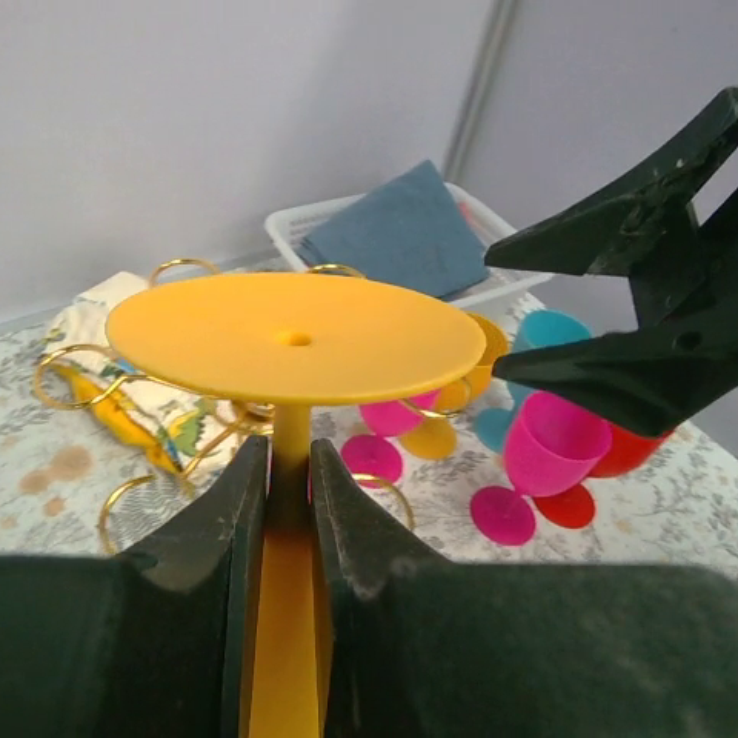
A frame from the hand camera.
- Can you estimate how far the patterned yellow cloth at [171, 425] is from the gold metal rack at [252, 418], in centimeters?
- 8.6 cm
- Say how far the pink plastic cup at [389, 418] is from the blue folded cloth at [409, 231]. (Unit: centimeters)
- 37.5 cm
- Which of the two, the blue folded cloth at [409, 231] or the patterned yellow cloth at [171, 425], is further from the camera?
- the blue folded cloth
